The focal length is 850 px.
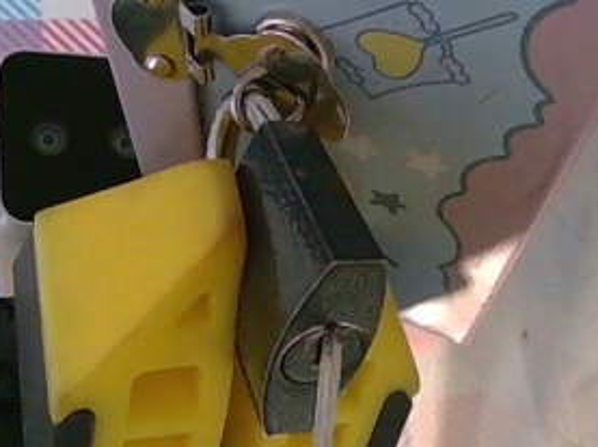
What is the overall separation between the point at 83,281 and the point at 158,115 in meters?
0.039

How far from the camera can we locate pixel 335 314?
0.334ft

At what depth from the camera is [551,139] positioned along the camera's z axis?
13.3 centimetres

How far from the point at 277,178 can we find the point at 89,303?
31mm

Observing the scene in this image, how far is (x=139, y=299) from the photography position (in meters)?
0.114

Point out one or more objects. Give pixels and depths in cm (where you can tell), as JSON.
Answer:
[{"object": "key", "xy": [322, 426]}, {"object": "silver shackle", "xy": [238, 124]}, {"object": "padlock", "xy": [309, 234], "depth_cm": 10.1}]

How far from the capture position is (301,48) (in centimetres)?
12.7

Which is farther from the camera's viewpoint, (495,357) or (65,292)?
(495,357)

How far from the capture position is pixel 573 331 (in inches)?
10.59

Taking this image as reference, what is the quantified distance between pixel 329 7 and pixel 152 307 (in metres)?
0.050

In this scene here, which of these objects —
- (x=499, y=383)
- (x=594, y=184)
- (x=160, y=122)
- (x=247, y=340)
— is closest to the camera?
(x=247, y=340)

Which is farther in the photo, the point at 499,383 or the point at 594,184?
the point at 499,383

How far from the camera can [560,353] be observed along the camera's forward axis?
27.9 cm

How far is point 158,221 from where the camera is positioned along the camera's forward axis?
4.61 inches

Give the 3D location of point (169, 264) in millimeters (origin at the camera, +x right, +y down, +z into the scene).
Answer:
(-18, 6, 115)

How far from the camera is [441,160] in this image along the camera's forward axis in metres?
0.141

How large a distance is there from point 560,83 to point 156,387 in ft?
0.241

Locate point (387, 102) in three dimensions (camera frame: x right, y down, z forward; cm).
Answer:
(1.4, -1.9, 13.5)
